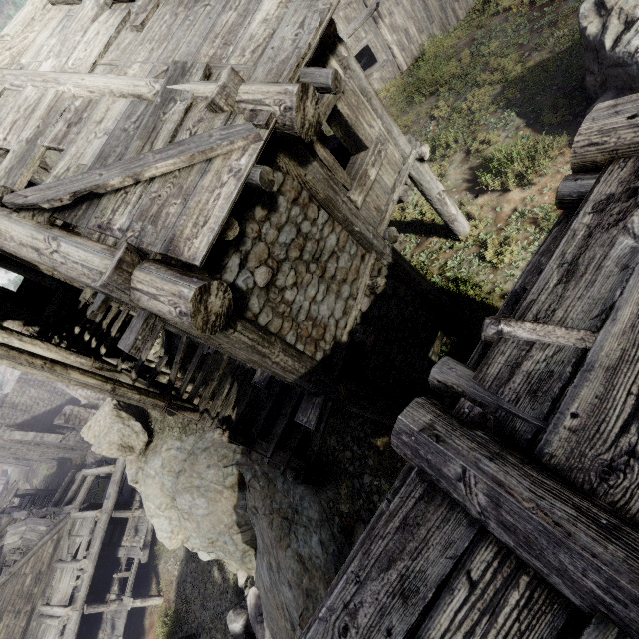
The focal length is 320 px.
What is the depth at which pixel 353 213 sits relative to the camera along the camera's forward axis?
5.23 m

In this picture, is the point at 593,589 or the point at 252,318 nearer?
the point at 593,589

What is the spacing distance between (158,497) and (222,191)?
48.7 ft

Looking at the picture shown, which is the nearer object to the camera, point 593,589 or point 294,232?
point 593,589

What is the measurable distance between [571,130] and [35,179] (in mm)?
14799

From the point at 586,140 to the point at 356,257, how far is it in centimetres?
369

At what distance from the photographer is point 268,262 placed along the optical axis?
448 centimetres

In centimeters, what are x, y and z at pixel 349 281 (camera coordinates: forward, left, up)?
(548, -52, 66)

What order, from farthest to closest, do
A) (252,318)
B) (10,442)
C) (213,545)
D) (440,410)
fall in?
(10,442), (213,545), (252,318), (440,410)

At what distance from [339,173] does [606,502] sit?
205 inches

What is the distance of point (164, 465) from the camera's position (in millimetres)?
13453

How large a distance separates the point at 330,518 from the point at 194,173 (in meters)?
7.91

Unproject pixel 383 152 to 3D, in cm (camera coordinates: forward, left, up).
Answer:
(583, -117, 305)

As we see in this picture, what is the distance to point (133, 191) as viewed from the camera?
12.8ft

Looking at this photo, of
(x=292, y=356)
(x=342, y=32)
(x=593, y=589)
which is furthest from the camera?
(x=342, y=32)

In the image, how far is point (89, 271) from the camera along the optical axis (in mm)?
3586

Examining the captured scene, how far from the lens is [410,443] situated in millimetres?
1808

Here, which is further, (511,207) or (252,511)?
(252,511)

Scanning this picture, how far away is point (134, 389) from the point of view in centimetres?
800

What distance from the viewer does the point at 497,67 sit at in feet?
33.5

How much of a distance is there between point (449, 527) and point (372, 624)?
25.6 inches

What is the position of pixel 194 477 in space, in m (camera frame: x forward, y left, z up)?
(11.98, 4.70, -5.93)

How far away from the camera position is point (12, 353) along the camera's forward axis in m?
6.48
